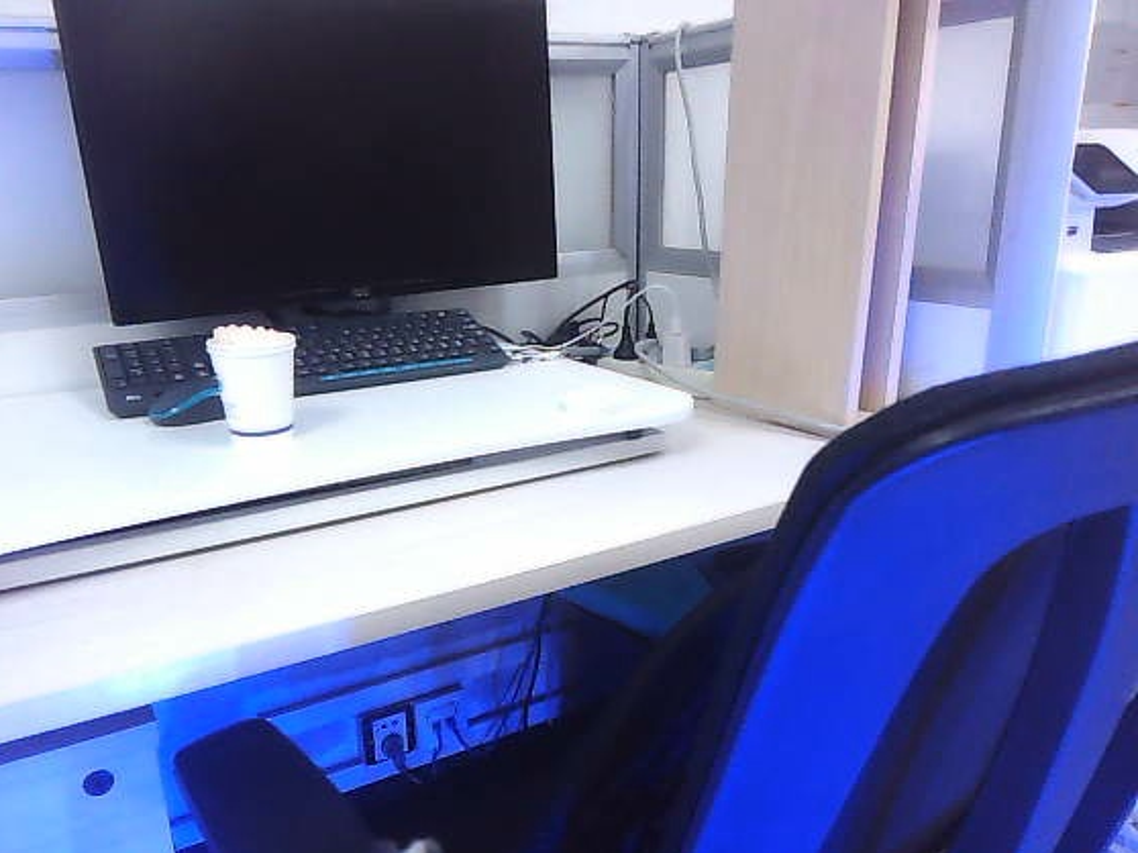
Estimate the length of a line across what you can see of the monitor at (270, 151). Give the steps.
True size: about 56.4 cm
Edge pixels: (82, 162), (550, 137)
Size in the image = sqrt((550 - 82)^2 + (162 - 137)^2) = 469 px
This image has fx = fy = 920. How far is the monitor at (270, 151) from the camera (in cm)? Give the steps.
Depth = focal length * true size / size in the image = 920 * 56.4 / 469 = 110.6 cm
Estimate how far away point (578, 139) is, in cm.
138.1
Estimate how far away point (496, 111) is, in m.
1.164
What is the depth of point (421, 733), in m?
1.582
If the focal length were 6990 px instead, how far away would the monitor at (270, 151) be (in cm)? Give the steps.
Depth = focal length * true size / size in the image = 6990 * 56.4 / 469 = 840.6 cm
